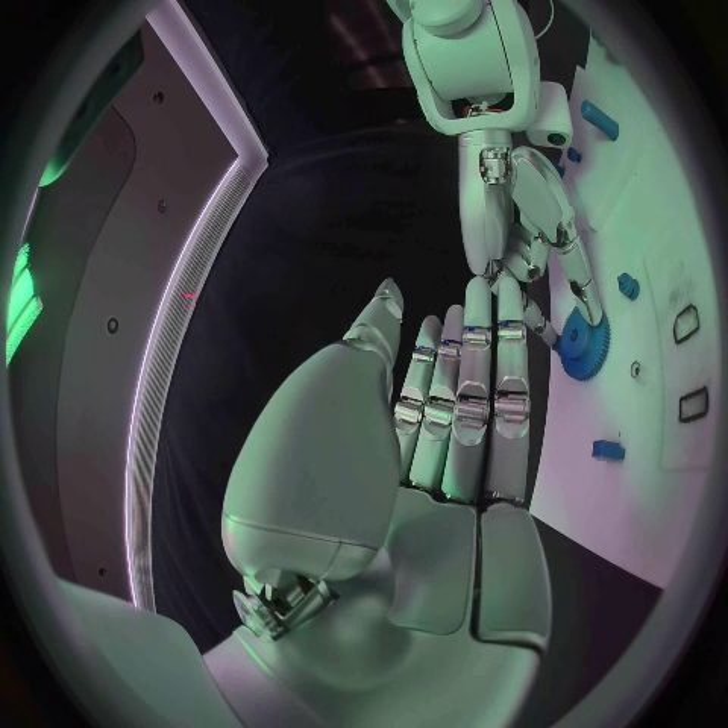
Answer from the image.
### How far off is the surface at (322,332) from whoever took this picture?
62.4 centimeters.

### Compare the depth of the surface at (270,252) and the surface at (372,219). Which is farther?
The surface at (270,252).

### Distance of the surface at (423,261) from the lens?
57.3 centimeters.

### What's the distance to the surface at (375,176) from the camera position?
73.2 centimeters.

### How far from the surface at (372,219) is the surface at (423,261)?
25.2 centimeters.

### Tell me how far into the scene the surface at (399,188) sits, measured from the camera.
67.3 centimeters.

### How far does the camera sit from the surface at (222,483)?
60.1 centimeters.

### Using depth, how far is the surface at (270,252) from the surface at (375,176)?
52.8 centimeters.

